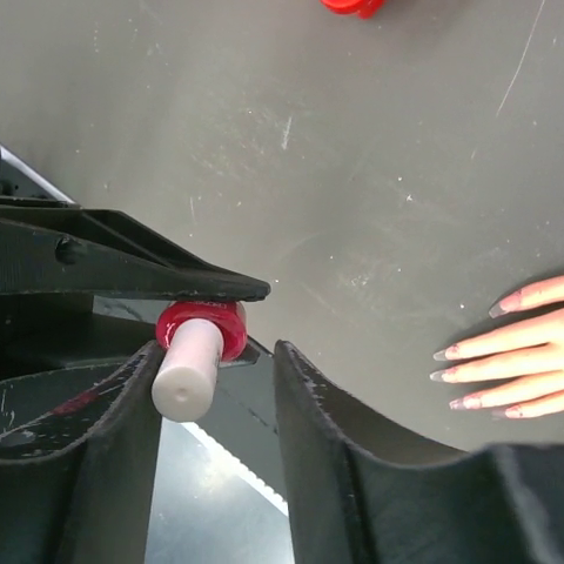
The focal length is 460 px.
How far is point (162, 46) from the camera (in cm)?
43.8
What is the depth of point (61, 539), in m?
0.059
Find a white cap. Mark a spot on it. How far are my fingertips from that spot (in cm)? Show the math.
Where the fingertips would meet: pixel (219, 348), depth ≈ 14.9 cm
White cap: pixel (186, 381), depth ≈ 11.3 cm
Ahead = object depth - fingertip depth = 11.3 - 14.9 = -3.6 cm
Right of the fingertips ≈ -0.7 cm
Down from the fingertips ≈ 0.3 cm
Distance = sqrt(ahead^2 + right^2 + down^2) = sqrt((-3.6)^2 + (-0.7)^2 + 0.3^2) = 3.7 cm
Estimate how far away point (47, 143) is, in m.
0.521
